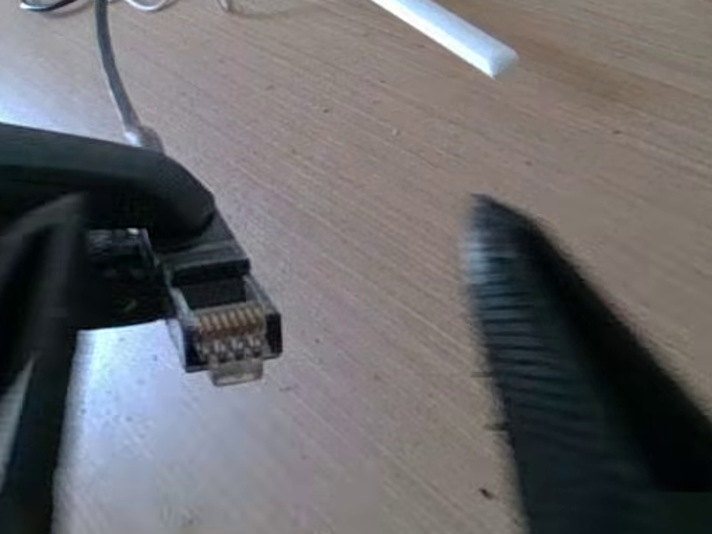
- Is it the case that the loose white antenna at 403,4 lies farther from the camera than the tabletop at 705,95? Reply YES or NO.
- YES
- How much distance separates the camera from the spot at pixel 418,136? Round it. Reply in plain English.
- The distance from the camera to the spot at pixel 418,136 is 0.43 m.
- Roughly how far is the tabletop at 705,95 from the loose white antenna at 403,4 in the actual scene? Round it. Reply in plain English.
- The 3D distance between the tabletop at 705,95 and the loose white antenna at 403,4 comes to 0.14 m.
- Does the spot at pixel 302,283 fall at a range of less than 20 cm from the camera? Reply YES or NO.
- NO
